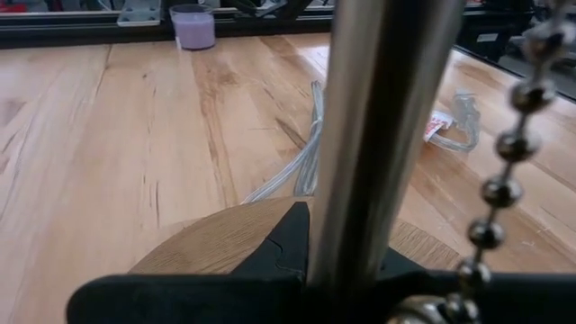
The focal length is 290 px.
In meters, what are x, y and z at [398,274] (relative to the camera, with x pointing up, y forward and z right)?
(-0.022, 0.056, 0.021)

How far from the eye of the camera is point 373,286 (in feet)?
0.176

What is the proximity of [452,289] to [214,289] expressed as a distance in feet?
0.097

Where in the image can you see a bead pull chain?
(501, 191)

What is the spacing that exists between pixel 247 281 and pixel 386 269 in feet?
0.114

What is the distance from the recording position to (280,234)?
7.6 cm

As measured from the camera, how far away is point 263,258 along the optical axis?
0.064m

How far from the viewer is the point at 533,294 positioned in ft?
0.117

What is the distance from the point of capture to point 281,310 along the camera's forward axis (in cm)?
3.7

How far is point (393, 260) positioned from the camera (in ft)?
0.206

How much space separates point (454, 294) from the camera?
0.118 ft

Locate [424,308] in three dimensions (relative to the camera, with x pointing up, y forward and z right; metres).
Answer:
(-0.019, 0.038, 0.017)

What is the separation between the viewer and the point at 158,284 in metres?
0.036
